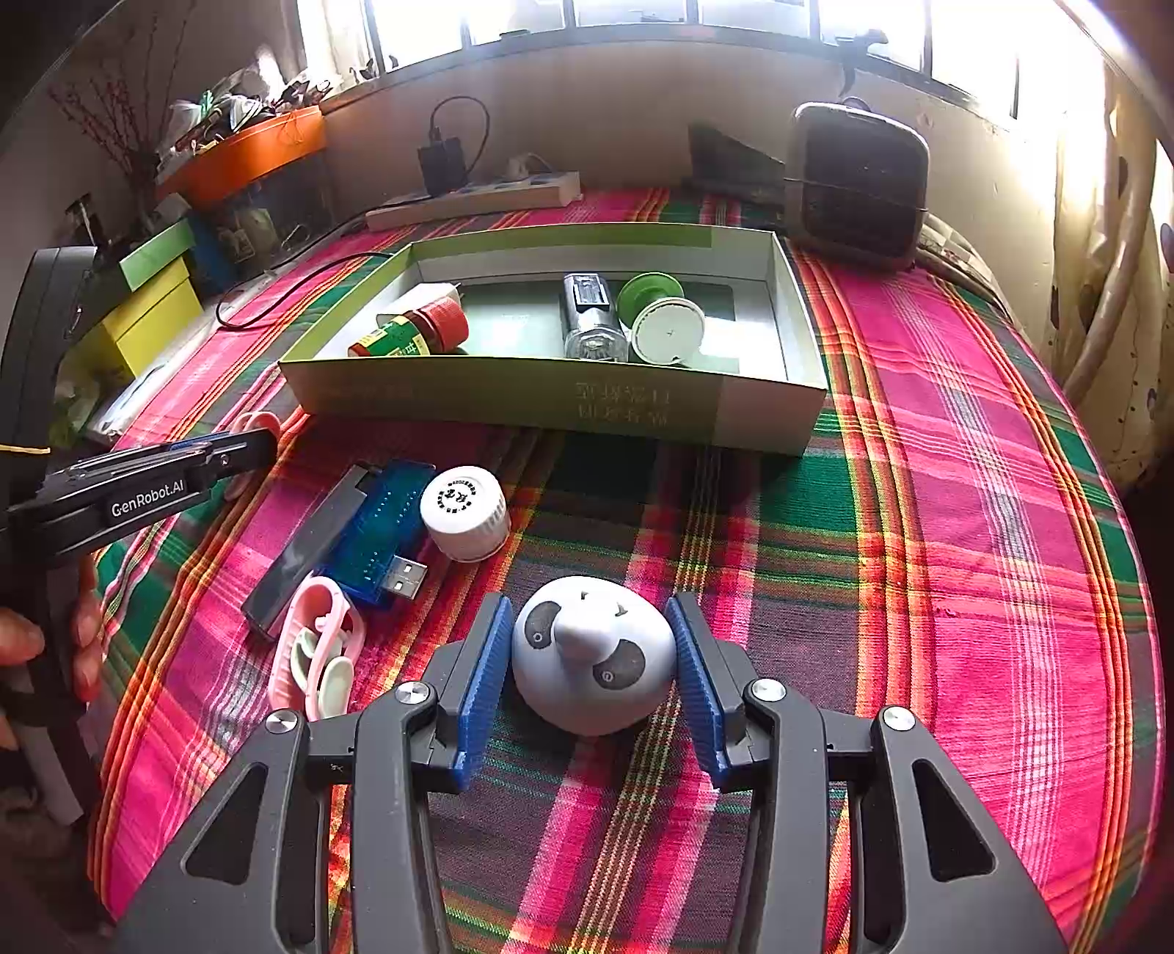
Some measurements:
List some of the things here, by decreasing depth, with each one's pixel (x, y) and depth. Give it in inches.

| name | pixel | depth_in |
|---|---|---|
| black power adapter | [443, 169] | 15.6 |
| green round cap | [644, 289] | 7.6 |
| clear plastic bottle | [593, 331] | 7.3 |
| white bottle cap | [671, 330] | 7.2 |
| green cardboard box | [759, 381] | 5.5 |
| white bottle cap | [464, 511] | 5.3 |
| blue USB device | [368, 561] | 5.3 |
| pink plastic clip | [321, 642] | 4.3 |

